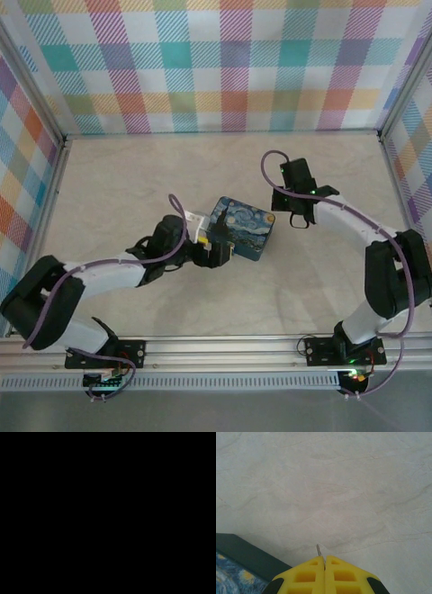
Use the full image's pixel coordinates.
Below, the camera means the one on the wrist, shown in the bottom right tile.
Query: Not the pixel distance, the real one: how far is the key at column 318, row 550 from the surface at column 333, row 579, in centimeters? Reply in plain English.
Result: A string stretched from the key at column 318, row 550 to the surface at column 333, row 579 would measure 13.4 cm.
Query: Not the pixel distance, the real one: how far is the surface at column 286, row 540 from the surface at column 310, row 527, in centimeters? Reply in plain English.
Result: A string stretched from the surface at column 286, row 540 to the surface at column 310, row 527 would measure 4.4 cm.
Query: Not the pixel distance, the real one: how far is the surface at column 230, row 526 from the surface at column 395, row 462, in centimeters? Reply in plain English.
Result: A string stretched from the surface at column 230, row 526 to the surface at column 395, row 462 would measure 29.6 cm.
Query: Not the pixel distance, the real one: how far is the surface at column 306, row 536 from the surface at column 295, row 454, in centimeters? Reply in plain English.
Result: A string stretched from the surface at column 306, row 536 to the surface at column 295, row 454 would measure 14.7 cm.
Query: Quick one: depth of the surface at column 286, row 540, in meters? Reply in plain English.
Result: Seen from the camera, the surface at column 286, row 540 lies at a depth of 0.208 m.
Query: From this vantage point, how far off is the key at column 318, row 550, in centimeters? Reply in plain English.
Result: Relative to the camera, the key at column 318, row 550 sits at a depth of 19.5 cm.
